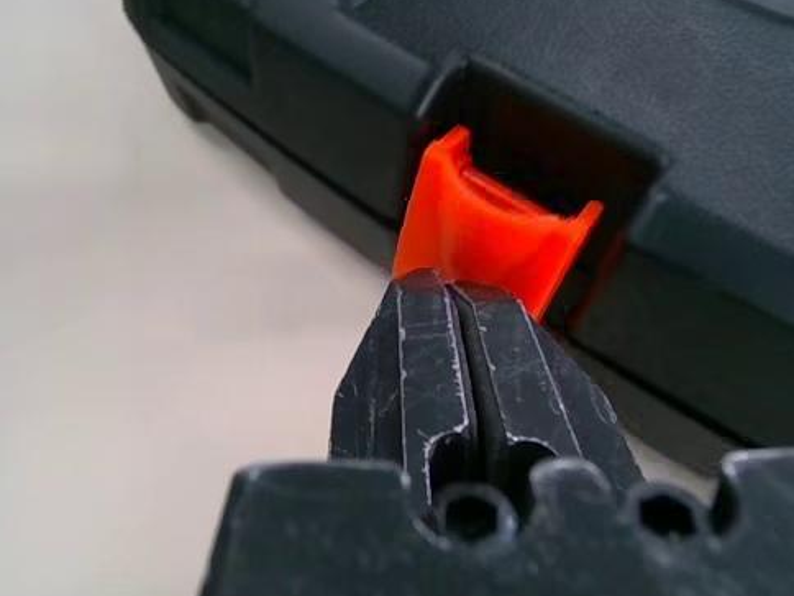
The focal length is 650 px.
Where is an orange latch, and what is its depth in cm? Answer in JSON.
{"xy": [470, 229], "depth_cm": 9.7}
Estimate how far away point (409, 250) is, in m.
0.111
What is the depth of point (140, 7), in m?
0.148
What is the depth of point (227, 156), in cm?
17.5
